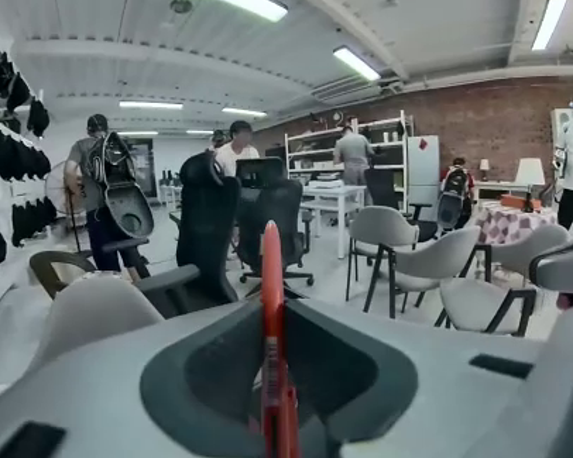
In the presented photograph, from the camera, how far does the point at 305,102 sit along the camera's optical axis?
439.7 cm

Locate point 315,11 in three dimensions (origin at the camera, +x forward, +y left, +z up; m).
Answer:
(1.596, -0.374, 2.338)

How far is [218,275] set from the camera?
0.857 metres

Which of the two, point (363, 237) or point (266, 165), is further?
point (363, 237)

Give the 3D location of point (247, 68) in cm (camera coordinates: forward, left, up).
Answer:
(283.6, 60.9, 263.1)

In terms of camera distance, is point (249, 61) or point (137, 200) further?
point (249, 61)

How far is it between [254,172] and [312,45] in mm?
2559

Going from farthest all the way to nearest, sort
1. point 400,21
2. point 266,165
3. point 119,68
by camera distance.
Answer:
point 119,68
point 400,21
point 266,165

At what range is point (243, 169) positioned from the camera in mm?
1212

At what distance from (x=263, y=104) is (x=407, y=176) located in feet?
11.428

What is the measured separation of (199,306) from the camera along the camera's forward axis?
896 mm

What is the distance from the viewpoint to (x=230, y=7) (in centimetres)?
142.2

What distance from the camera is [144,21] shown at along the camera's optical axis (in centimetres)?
131.1

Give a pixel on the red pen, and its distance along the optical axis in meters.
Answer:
(271, 350), 0.106 meters

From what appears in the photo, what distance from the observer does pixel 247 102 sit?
13.838 ft

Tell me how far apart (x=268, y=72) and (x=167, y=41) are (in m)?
1.841

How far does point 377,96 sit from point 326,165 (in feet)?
5.871

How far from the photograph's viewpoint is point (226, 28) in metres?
1.775
